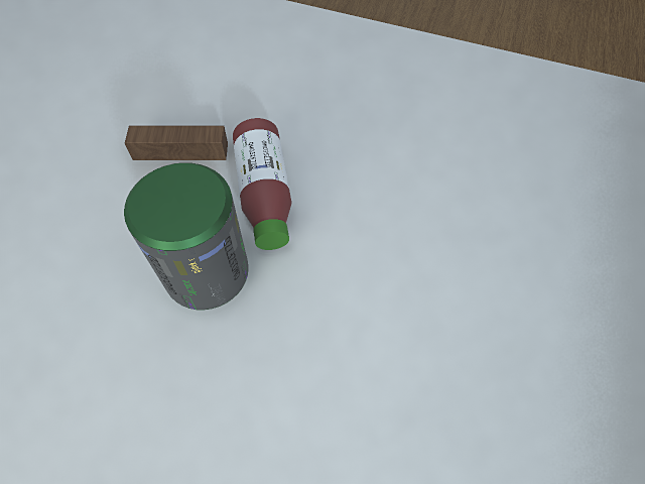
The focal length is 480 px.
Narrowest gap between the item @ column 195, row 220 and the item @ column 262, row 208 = 1.0 cm
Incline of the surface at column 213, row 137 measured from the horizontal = 2 degrees
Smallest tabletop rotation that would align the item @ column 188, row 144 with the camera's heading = 87 degrees
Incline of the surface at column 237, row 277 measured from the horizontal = 90 degrees
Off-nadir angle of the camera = 30 degrees
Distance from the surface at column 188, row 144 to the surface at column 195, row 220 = 17.2 cm
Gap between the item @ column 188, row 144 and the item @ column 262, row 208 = 0.9 cm
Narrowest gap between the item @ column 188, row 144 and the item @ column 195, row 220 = 9.1 cm
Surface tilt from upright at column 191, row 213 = 90 degrees
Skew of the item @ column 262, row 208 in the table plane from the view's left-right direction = 79 degrees
